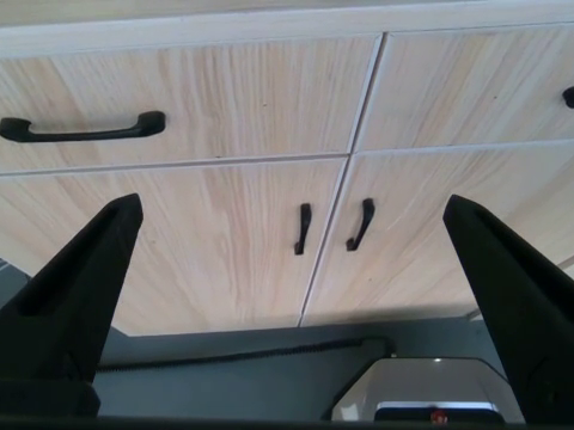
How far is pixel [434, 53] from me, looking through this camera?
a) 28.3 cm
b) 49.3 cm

a

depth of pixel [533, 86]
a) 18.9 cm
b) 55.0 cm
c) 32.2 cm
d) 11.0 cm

c

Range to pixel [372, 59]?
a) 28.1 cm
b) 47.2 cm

a

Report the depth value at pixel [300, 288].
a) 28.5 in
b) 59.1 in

a

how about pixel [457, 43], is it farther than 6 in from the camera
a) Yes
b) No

a

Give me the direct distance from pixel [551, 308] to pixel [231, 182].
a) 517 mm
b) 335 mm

b

